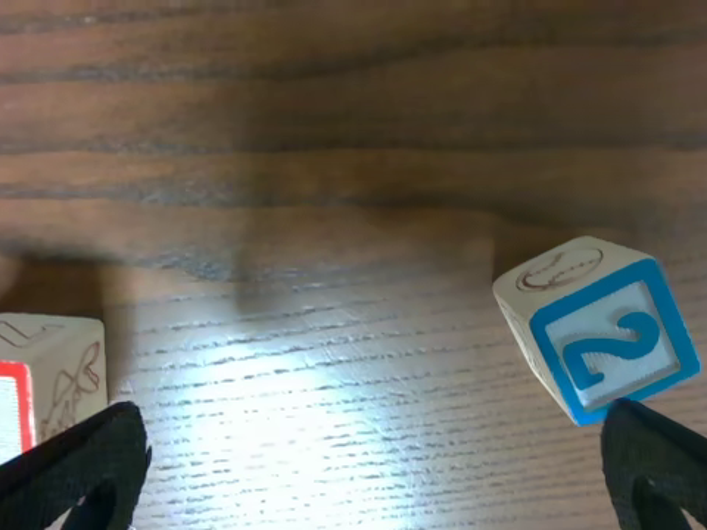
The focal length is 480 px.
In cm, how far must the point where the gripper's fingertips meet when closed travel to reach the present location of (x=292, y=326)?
4.6

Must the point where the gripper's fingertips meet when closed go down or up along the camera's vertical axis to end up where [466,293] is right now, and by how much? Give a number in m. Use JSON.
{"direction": "up", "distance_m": 0.027}

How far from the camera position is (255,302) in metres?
0.132

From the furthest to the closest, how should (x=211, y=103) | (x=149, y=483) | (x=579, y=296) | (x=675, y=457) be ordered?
(x=149, y=483) → (x=211, y=103) → (x=579, y=296) → (x=675, y=457)

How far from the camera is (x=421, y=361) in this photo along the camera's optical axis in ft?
0.438

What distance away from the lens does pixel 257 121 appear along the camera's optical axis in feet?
0.405

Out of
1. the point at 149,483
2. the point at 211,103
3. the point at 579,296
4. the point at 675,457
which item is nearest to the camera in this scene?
the point at 675,457

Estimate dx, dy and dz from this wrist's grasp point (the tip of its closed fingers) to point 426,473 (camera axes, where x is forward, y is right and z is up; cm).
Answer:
(4.5, 1.9, -2.7)

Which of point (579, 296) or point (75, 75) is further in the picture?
point (75, 75)

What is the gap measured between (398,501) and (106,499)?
85mm

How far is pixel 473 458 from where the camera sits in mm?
138

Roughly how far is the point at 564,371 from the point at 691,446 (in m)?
0.031

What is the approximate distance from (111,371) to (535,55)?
0.469 feet

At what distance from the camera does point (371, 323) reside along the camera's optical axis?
0.132 m

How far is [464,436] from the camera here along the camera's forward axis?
137 mm

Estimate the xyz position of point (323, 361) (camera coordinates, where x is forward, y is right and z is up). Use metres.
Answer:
(0.134, -0.008, -0.027)

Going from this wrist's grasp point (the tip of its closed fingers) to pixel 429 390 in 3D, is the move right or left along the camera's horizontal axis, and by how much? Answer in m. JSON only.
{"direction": "right", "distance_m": 0.019}

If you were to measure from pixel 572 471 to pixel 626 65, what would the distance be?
0.113 meters

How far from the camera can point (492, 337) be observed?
0.432 ft

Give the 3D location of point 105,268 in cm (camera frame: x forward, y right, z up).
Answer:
(13.2, -6.8, -0.1)

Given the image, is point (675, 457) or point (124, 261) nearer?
point (675, 457)

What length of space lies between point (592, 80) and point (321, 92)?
2.71 inches

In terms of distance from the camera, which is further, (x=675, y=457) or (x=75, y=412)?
(x=75, y=412)

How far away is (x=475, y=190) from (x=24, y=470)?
0.355 ft

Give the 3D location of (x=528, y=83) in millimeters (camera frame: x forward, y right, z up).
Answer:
(119, 44, 46)

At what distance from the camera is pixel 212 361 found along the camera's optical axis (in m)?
0.136

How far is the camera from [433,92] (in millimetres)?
120
